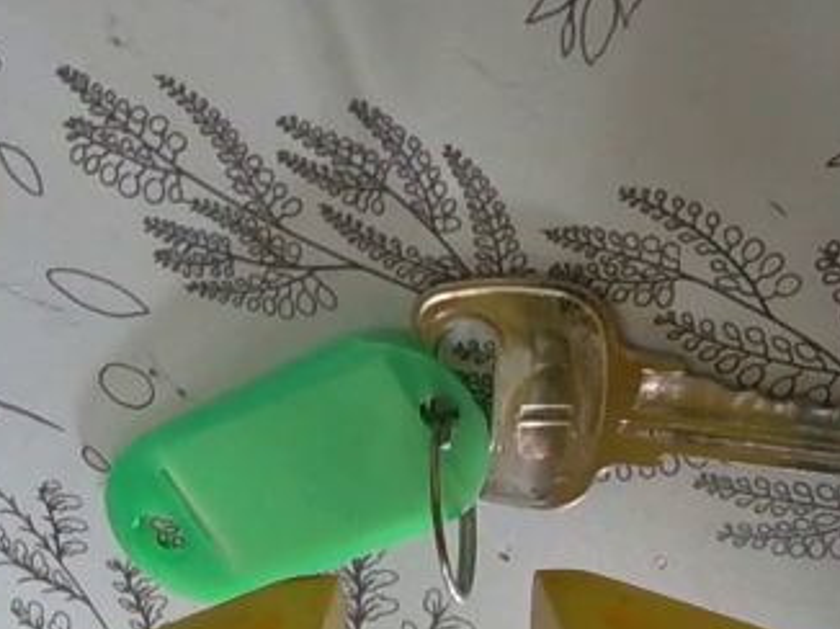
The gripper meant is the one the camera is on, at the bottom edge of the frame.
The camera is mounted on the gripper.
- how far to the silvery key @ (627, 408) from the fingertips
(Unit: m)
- Measured at the fingertips, my distance to the silvery key @ (627, 408) is 0.027 m.
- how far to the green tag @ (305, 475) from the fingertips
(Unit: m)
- Measured at the fingertips, my distance to the green tag @ (305, 475) is 0.022 m.
